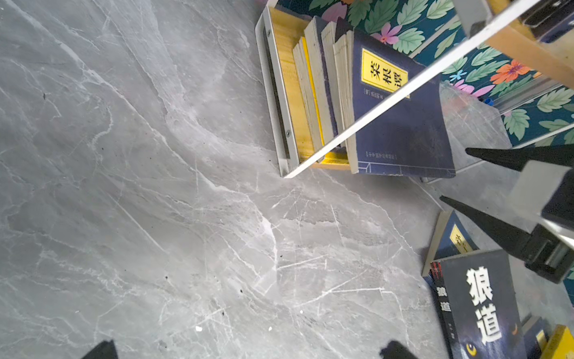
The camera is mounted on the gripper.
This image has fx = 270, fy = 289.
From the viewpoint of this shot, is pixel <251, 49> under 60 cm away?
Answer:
yes
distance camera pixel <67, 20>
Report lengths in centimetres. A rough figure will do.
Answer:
It's roughly 24 cm from the lens.
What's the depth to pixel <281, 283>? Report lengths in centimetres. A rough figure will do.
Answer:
Depth: 27 cm.
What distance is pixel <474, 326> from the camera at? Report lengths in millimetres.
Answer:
About 384 mm from the camera.
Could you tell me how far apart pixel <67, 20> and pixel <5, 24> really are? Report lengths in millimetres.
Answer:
~47 mm
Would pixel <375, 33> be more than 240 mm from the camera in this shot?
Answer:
yes
